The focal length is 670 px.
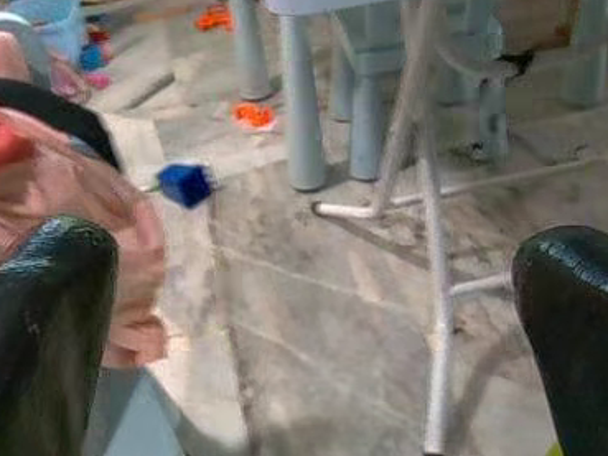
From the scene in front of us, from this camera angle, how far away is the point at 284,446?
3.278 feet

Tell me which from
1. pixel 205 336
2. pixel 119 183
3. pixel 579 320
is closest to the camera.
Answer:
pixel 579 320

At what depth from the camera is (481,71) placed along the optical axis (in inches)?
36.32

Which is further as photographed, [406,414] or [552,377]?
[406,414]

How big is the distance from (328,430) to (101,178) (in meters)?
0.66

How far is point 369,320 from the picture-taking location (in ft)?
3.83

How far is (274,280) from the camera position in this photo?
1257mm

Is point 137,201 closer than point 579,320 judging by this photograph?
No

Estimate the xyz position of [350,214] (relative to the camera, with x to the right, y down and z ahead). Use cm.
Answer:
(8.6, -2.6, 126.6)

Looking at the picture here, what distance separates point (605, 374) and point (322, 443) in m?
0.97

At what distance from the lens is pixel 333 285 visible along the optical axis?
1233mm

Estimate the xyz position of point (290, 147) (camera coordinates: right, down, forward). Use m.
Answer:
(-0.029, -0.169, 1.385)

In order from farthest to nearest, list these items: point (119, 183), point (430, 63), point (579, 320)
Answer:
point (430, 63) → point (119, 183) → point (579, 320)

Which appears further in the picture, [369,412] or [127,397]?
[369,412]

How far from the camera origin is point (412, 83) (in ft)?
2.90

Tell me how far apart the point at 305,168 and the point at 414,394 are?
54.6 cm

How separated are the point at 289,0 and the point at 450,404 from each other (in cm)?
79.3

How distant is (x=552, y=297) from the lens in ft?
0.31

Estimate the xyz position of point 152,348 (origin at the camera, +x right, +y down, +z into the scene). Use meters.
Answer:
(-0.128, 0.101, 0.557)

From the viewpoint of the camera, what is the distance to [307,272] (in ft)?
4.15

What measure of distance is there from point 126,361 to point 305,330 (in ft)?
2.12

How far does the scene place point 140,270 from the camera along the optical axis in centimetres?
50.7
